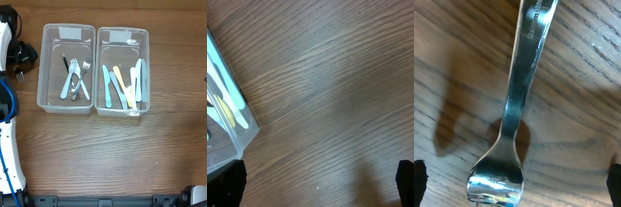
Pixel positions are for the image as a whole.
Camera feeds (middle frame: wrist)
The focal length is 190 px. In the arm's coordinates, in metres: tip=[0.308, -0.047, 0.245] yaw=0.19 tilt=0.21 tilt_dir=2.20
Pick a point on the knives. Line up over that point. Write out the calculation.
Knives: at (222, 63)
Going straight down, the gripper lands at: (331, 88)
Error right in the picture ≈ -0.204 m
Error up in the picture ≈ 0.043 m
Picture right, in the arm's axes = (cos(yaw), sin(yaw)) = (cos(0.19), sin(0.19)) = (0.982, 0.189)
Picture up, in the arm's axes = (-sin(yaw), cos(yaw)) = (-0.189, 0.982)
Move = error right · picture right + error up · picture up = -0.204 · (0.982, 0.189) + 0.043 · (-0.189, 0.982) = (-0.208, 0.004) m
New position = tip + move = (0.308, -0.047) + (-0.208, 0.004) = (0.100, -0.043) m
Distance to move = √((-0.208)² + 0.004²) = 0.208 m
Lined up before the move (within 0.02 m)? 0.208 ≥ 0.02, so no
